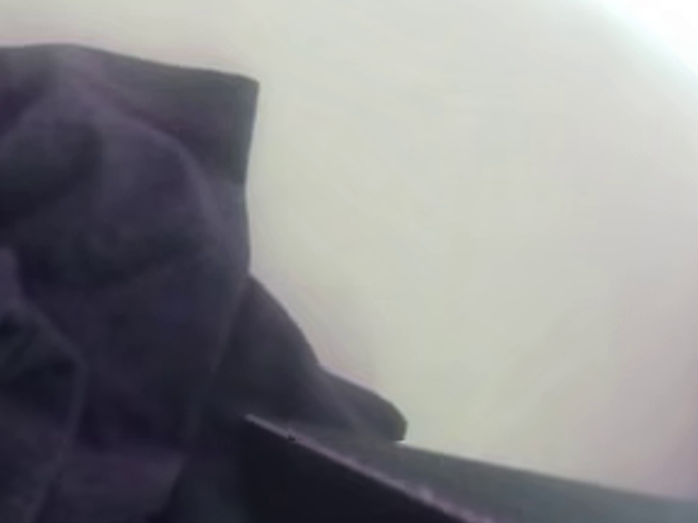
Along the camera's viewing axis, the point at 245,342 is 211 mm out.
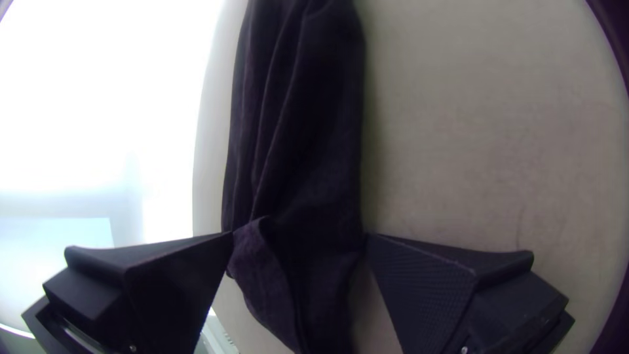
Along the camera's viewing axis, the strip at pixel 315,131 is 116 mm out.
